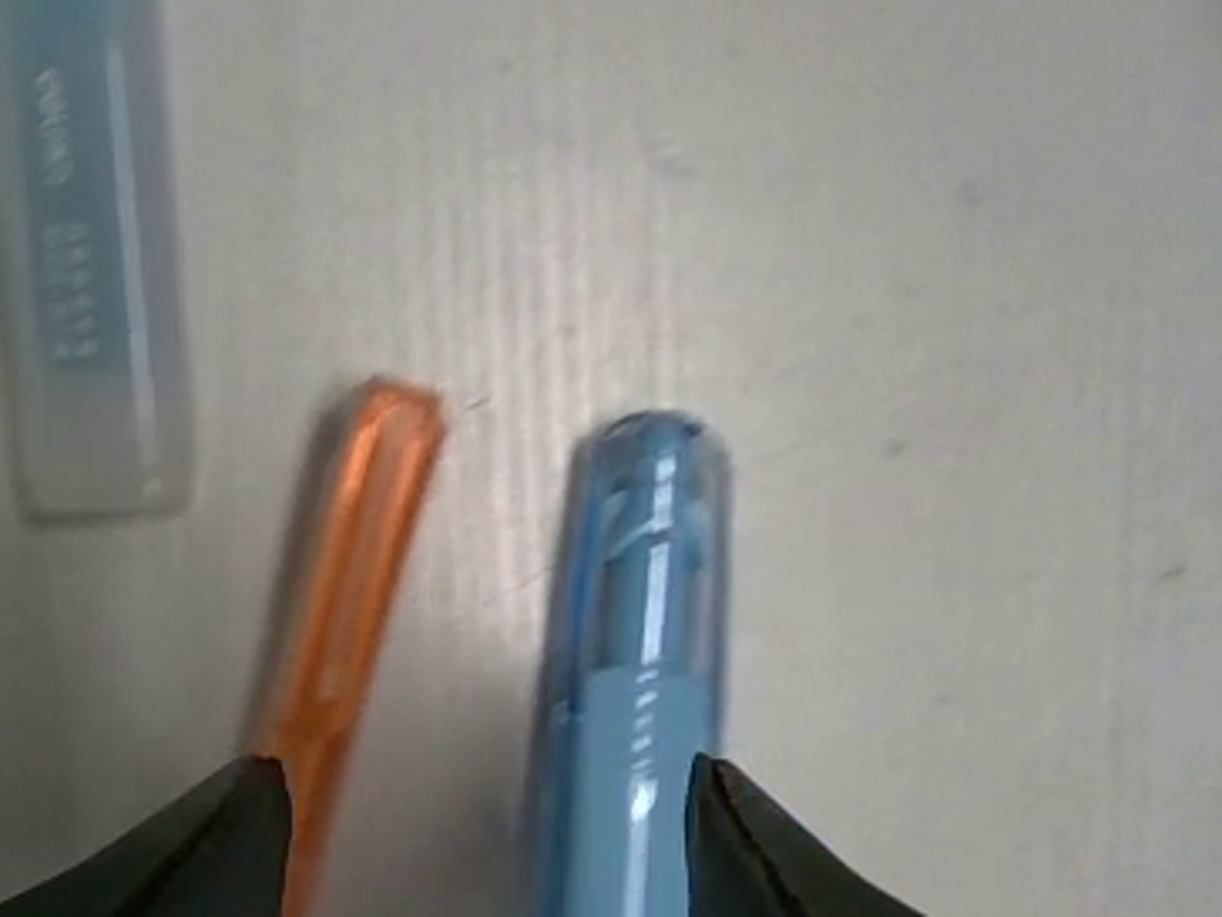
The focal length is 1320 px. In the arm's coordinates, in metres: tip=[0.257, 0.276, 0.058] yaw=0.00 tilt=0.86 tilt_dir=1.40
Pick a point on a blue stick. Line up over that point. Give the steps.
Blue stick: pixel (629, 710)
Where the gripper would land: (434, 741)
Offset right in the image ≈ 0.026 m
Offset up in the image ≈ 0.005 m
Image right, in the arm's axes = (cos(yaw), sin(yaw)) = (cos(0.00), sin(0.00)) = (1.000, 0.000)
Image up, in the arm's axes = (-sin(yaw), cos(yaw)) = (0.000, 1.000)
Move = offset right × image right + offset up × image up = 0.026 × (1.000, 0.000) + 0.005 × (0.000, 1.000) = (0.026, 0.005) m
New position = tip + move = (0.257, 0.276) + (0.026, 0.005) = (0.283, 0.281) m
Distance to move = √(0.026² + 0.005²) = 0.026 m
Lined up to begin with (within 0.02 m)? 0.026 ≥ 0.02, so no
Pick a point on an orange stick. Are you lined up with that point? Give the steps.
Orange stick: pixel (337, 639)
Where the gripper would land: (434, 741)
Offset right in the image ≈ -0.016 m
Offset up in the image ≈ 0.016 m
Image right, in the arm's axes = (cos(yaw), sin(yaw)) = (cos(0.00), sin(0.00)) = (1.000, 0.000)
Image up, in the arm's axes = (-sin(yaw), cos(yaw)) = (0.000, 1.000)
Move = offset right × image right + offset up × image up = -0.016 × (1.000, 0.000) + 0.016 × (0.000, 1.000) = (-0.016, 0.016) m
New position = tip + move = (0.257, 0.276) + (-0.016, 0.016) = (0.241, 0.292) m
Distance to move = √((-0.016)² + 0.016²) = 0.023 m
Lined up (within 0.02 m)? 0.023 ≥ 0.02, so no
